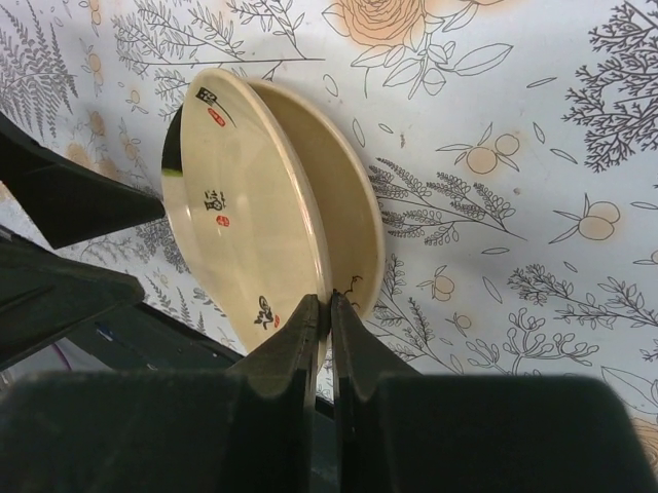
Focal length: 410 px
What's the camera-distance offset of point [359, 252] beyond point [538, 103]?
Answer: 2.0 inches.
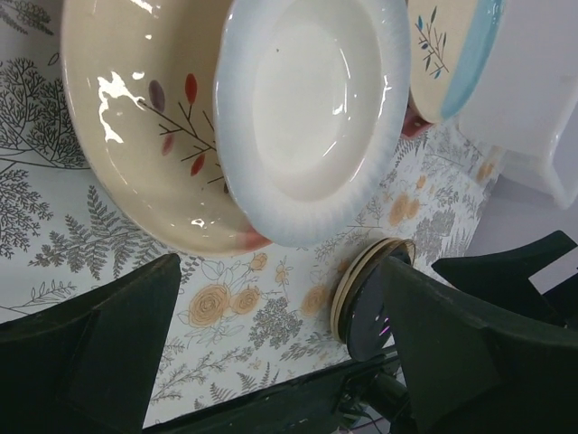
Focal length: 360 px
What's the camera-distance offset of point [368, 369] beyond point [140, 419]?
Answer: 18.6 inches.
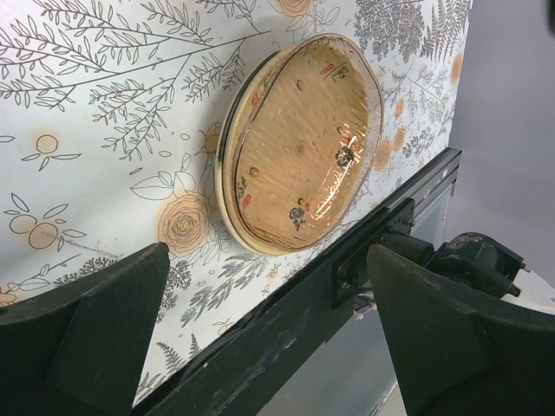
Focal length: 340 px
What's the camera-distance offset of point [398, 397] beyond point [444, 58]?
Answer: 14.6 inches.
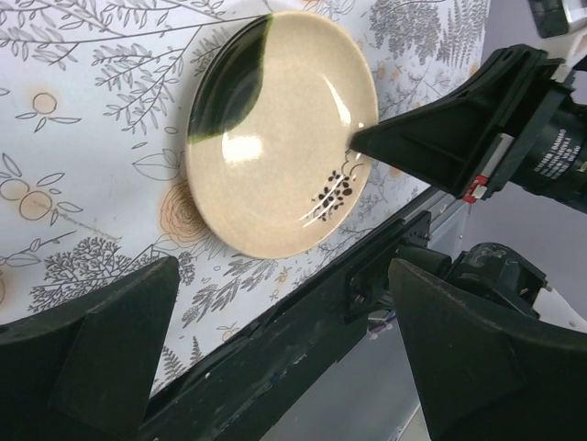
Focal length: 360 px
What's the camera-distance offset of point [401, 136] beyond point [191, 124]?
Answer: 3.1 inches.
